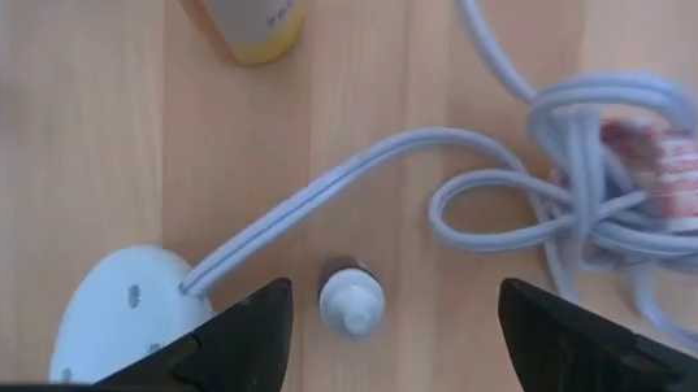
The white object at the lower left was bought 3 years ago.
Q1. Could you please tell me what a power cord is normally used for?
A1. It carries electricity to a device.

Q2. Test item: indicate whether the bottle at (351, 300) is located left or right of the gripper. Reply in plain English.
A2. Left, that's it.

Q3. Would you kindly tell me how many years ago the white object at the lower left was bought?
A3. 3 years ago

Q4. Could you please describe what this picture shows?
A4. A gripper's two black fingers are over a wooden surface holding a small white-topped item, a white object with a bundled pale cord, a red and white item and part of a yellow and grey container.

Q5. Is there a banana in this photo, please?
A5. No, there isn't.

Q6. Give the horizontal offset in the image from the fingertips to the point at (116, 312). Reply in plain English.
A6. For the point at (116, 312): 75 millimeters left.

